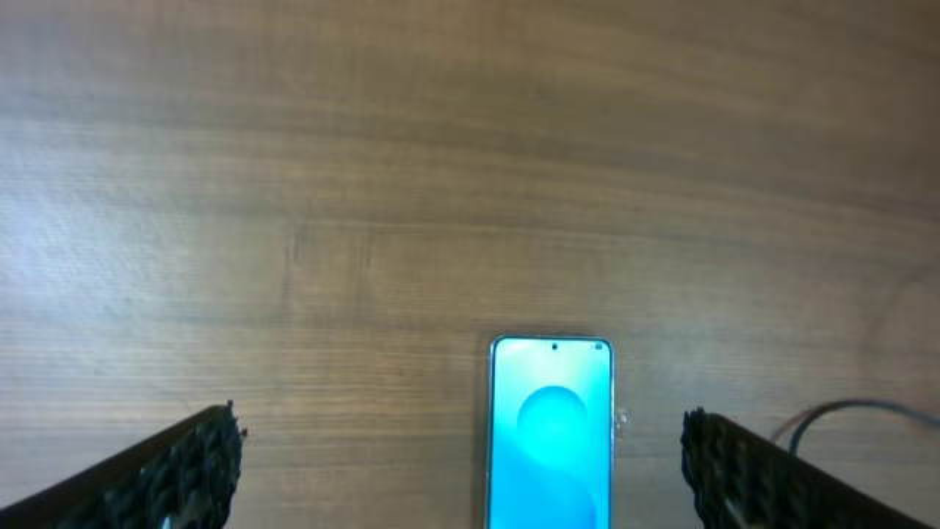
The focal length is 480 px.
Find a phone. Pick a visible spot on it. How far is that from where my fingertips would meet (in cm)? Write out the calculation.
Where the fingertips would meet: pixel (467, 434), depth ≈ 9.5 cm
Phone: pixel (550, 454), depth ≈ 25.0 cm
Ahead = object depth − fingertip depth = 25.0 − 9.5 = 15.5 cm
Right of the fingertips ≈ 4.2 cm
Down from the fingertips ≈ 6.5 cm
Total distance = √(ahead² + right² + down²) = √(15.5² + 4.2² + 6.5²) = 17.3 cm
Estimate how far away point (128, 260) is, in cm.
22.0
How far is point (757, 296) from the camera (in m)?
0.302
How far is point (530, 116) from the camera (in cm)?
27.9
